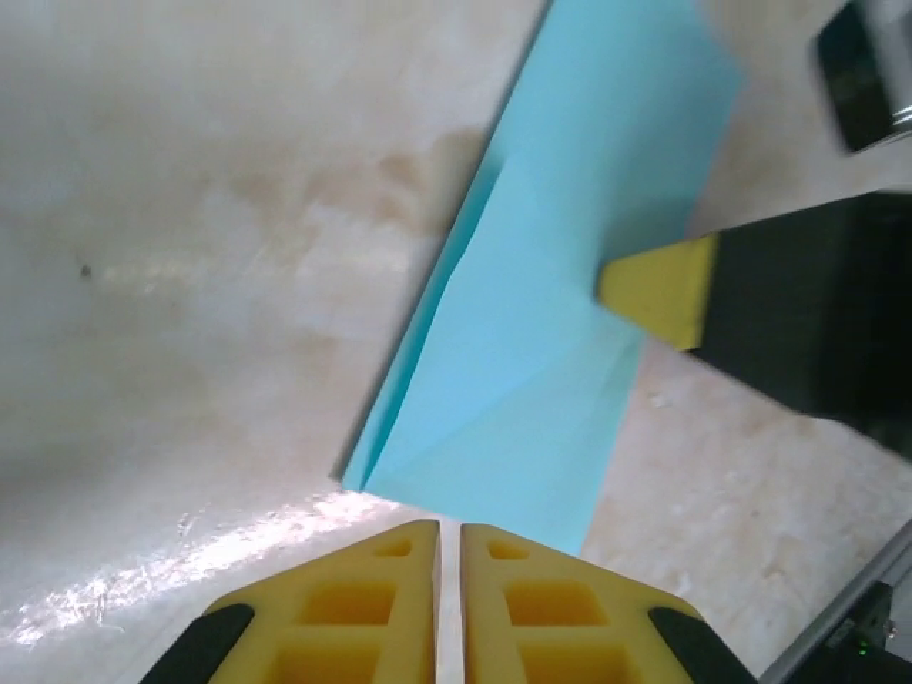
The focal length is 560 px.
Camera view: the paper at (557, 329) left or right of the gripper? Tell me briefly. To grasp the paper at (557, 329), the jaws have to slide right.
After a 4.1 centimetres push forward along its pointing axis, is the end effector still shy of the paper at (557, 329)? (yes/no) yes
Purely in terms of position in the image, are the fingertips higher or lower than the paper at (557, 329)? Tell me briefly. The fingertips are lower in the image.
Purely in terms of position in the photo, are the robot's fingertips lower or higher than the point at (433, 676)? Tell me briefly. The robot's fingertips are higher in the photo.
